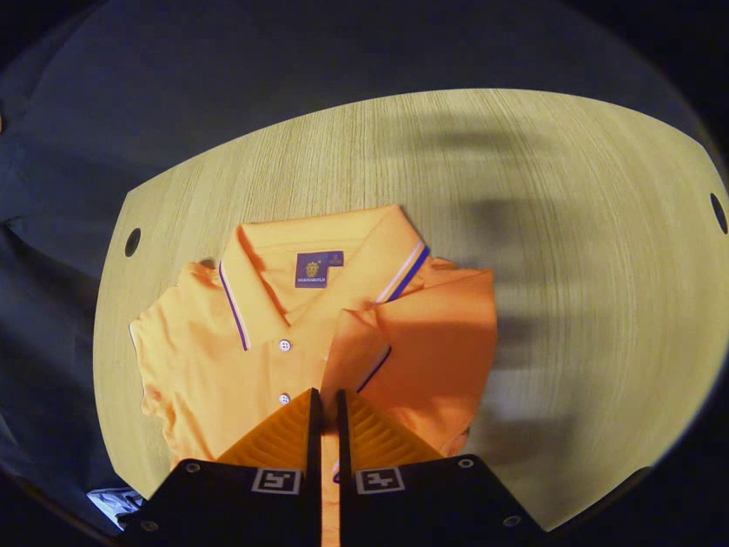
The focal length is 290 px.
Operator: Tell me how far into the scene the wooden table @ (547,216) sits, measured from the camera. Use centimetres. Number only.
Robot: 15.9
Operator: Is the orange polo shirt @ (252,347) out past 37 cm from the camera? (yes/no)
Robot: No.
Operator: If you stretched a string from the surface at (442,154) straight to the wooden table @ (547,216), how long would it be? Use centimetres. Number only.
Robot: 9.5
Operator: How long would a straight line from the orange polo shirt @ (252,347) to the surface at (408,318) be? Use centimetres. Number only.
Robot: 12.4
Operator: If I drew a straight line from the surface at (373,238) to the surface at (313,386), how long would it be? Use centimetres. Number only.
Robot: 12.2
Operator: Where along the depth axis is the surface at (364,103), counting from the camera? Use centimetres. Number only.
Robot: 23.1
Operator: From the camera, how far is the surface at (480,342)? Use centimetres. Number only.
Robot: 15.2
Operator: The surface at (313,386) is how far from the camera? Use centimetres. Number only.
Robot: 17.6
